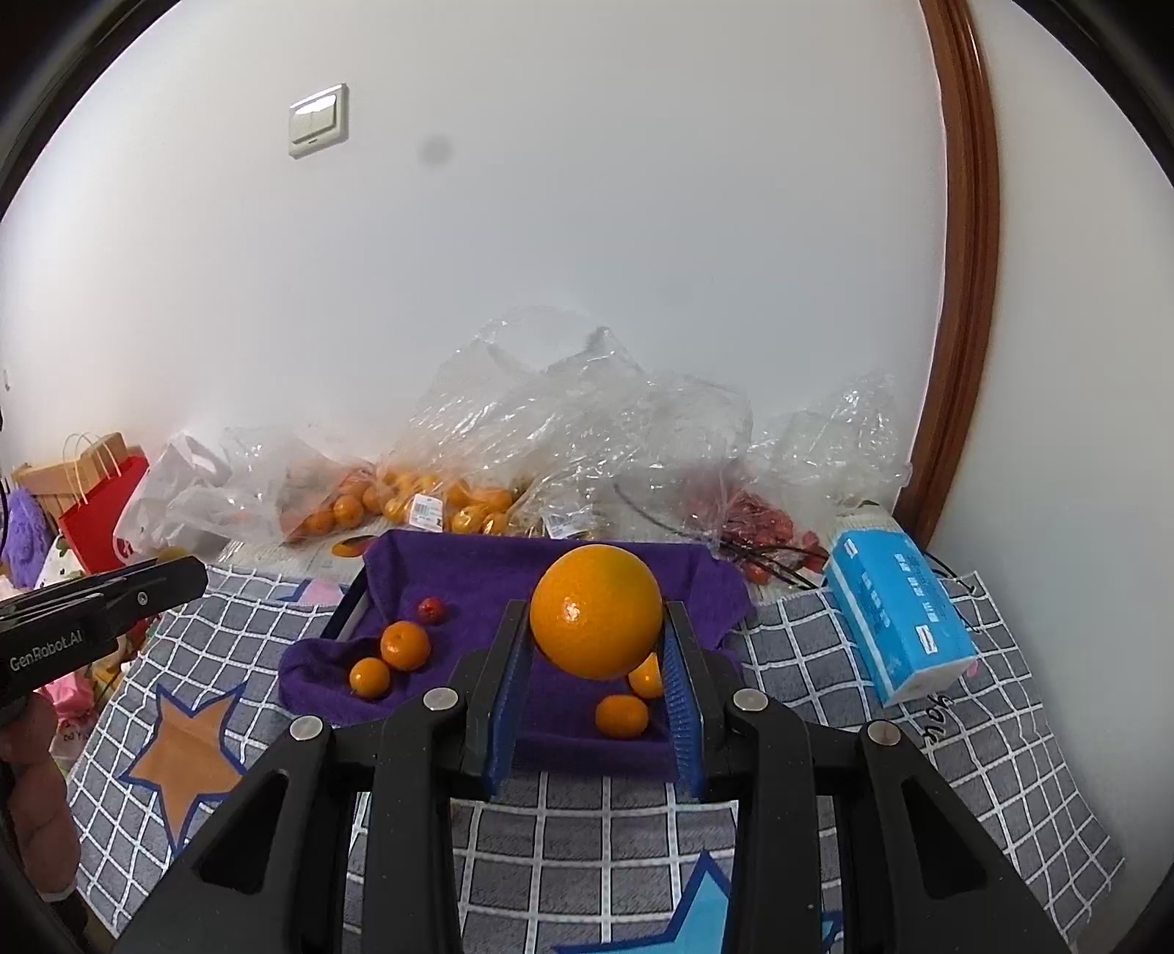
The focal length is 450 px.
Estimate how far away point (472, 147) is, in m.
0.362
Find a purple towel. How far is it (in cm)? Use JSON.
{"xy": [475, 574], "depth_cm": 42.4}
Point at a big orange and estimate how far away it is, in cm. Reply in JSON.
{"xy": [596, 610], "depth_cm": 10.1}
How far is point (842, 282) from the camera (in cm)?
42.3
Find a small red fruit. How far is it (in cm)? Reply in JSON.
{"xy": [430, 610], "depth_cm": 36.7}
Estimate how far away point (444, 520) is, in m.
0.465
